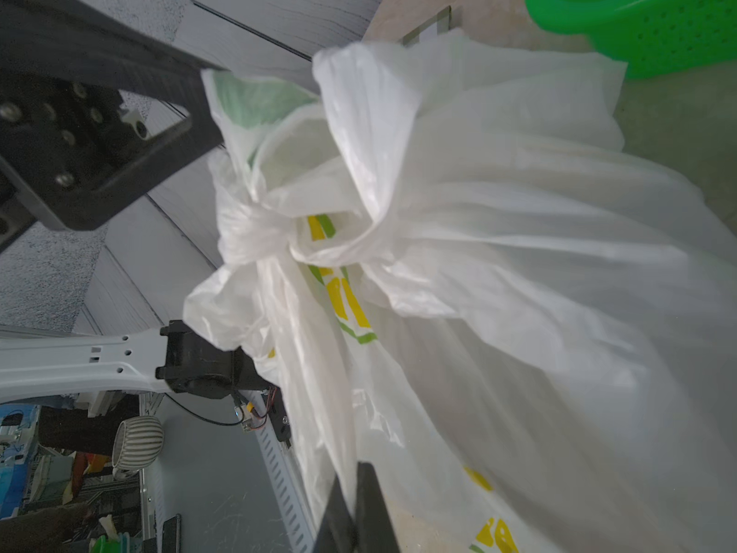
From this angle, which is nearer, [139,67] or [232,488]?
[139,67]

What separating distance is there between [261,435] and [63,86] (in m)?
0.443

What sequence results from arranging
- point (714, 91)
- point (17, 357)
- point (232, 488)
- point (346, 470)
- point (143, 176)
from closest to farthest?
1. point (346, 470)
2. point (143, 176)
3. point (714, 91)
4. point (17, 357)
5. point (232, 488)

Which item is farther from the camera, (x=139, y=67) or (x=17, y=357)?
(x=17, y=357)

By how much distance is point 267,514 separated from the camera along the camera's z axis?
1.301ft

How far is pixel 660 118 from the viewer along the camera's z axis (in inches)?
8.94

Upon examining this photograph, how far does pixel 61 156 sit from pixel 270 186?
0.080 metres

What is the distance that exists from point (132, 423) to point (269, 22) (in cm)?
77.7

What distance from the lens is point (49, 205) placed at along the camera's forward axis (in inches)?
4.20

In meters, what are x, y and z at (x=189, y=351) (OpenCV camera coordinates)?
(-0.210, 0.083, 0.351)

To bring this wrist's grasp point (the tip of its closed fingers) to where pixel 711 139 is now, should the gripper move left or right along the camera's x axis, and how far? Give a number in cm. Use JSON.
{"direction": "right", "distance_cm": 21.7}

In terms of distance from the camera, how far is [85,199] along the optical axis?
111 millimetres

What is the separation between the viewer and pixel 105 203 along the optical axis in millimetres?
114

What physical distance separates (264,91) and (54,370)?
0.373 m

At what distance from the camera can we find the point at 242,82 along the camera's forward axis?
9.4 centimetres

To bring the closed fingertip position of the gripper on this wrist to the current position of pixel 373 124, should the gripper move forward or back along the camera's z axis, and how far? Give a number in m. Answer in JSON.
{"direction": "back", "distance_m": 0.022}

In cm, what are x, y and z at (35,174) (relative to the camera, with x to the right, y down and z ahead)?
(-11.2, -3.2, 10.2)

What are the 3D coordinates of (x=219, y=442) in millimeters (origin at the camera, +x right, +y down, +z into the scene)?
(-260, 270, 515)

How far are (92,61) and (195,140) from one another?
1.18 inches

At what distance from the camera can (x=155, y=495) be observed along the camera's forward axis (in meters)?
0.642

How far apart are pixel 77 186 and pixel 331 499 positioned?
130 millimetres

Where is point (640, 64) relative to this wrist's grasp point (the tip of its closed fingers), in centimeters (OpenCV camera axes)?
(18.6, -18.9, 13.2)

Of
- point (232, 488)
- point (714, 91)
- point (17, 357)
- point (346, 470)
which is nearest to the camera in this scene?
point (346, 470)

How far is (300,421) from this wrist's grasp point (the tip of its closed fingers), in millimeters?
23

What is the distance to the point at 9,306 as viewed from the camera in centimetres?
54.8

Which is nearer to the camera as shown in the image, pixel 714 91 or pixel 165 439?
pixel 714 91

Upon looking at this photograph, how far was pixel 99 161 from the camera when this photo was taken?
113 mm
